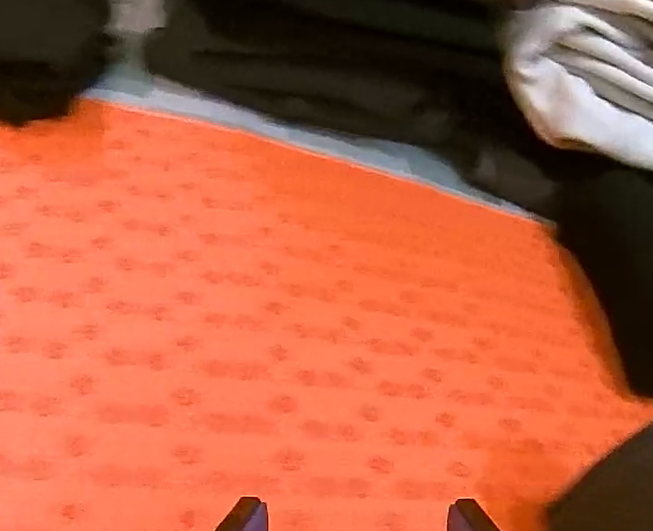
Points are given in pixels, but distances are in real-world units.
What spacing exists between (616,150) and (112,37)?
1.267ft

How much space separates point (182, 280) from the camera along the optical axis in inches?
12.99

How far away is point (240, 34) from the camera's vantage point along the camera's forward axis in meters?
0.427

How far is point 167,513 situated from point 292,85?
1.011ft

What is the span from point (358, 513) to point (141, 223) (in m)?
0.182

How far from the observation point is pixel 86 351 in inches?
10.81

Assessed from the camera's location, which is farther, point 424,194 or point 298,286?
point 424,194

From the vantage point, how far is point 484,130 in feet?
1.738

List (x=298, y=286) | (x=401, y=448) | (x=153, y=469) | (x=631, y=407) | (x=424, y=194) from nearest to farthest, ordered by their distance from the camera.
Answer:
(x=153, y=469), (x=401, y=448), (x=298, y=286), (x=631, y=407), (x=424, y=194)

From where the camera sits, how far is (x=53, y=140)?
0.363m

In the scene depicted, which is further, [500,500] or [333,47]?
[333,47]

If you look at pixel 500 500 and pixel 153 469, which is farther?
pixel 500 500

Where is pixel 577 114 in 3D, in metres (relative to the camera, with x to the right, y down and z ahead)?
(0.188, -0.118, 0.486)

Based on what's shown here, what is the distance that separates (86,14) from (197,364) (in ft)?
0.843

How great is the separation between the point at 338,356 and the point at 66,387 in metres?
0.137

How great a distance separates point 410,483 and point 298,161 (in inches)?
9.17

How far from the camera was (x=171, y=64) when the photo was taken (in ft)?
1.462

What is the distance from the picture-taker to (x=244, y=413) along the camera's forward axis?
287mm

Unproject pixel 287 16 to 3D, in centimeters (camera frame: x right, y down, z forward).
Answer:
(-2.6, -16.1, 42.0)

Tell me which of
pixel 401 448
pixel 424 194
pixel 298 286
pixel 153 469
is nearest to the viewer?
pixel 153 469

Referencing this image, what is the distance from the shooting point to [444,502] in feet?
0.978

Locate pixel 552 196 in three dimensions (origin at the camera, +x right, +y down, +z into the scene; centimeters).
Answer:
(18.6, -6.0, 54.7)

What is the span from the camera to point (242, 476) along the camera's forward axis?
264 mm
